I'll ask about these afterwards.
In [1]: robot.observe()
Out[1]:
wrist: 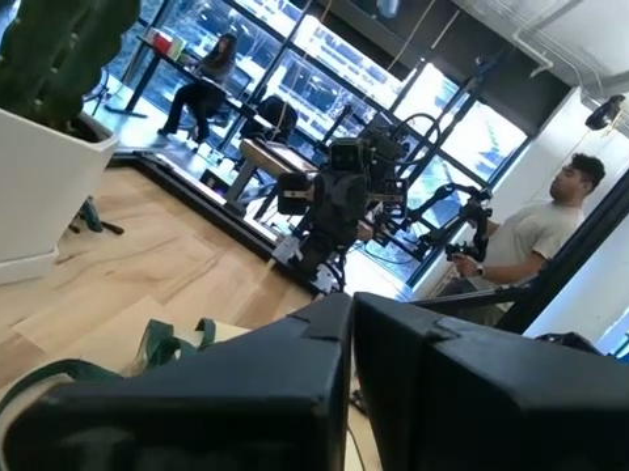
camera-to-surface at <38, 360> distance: 30.7 cm
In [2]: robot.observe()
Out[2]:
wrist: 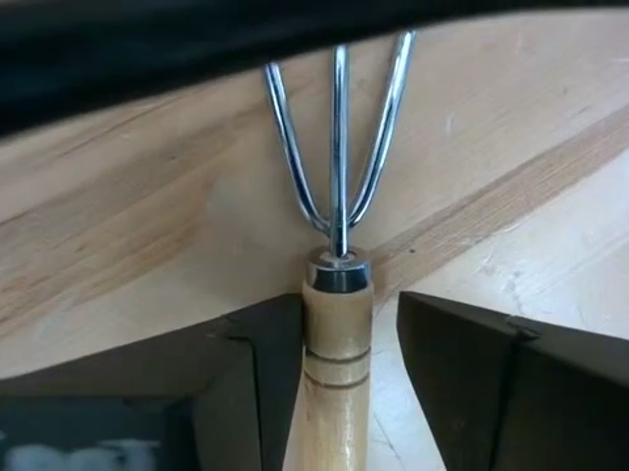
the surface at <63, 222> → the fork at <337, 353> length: 7.0 cm
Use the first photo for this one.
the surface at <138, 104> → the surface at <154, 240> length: 447.0 cm
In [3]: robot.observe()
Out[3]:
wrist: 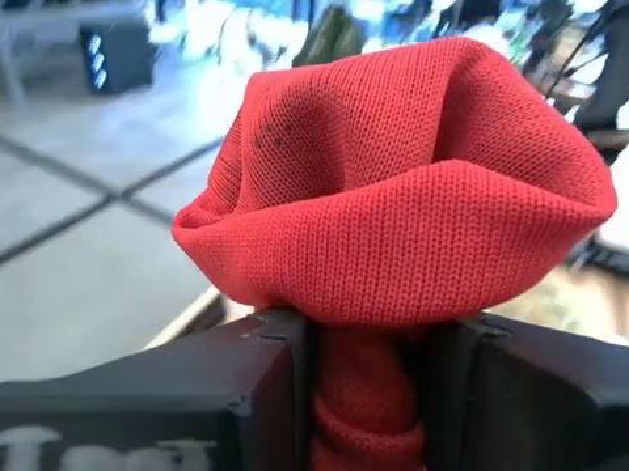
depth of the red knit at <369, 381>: 8.0 cm
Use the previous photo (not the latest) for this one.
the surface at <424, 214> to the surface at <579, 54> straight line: 5.8 cm
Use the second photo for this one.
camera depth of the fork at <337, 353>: 10.6 cm
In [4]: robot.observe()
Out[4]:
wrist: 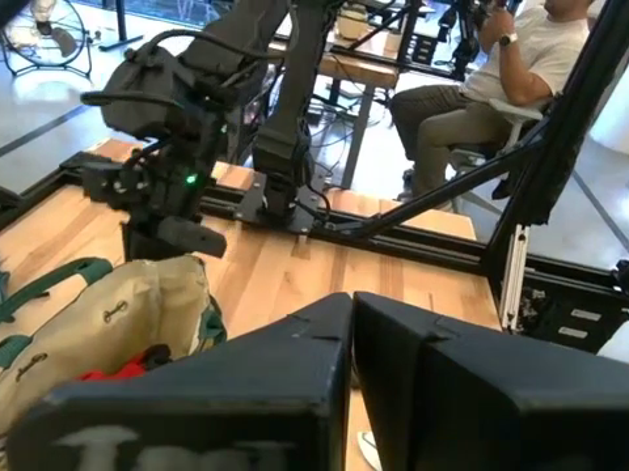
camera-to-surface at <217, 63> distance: 38.7 cm
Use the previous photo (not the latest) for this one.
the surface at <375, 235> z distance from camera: 7.1 cm
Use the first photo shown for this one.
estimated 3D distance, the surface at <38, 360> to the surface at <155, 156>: 59.7 cm
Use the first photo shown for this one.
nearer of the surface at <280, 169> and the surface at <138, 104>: the surface at <280, 169>
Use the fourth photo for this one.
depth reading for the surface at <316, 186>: 76.2 cm
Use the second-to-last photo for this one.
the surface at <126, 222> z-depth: 203.4 cm
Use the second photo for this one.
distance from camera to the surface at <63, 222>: 9.3 cm
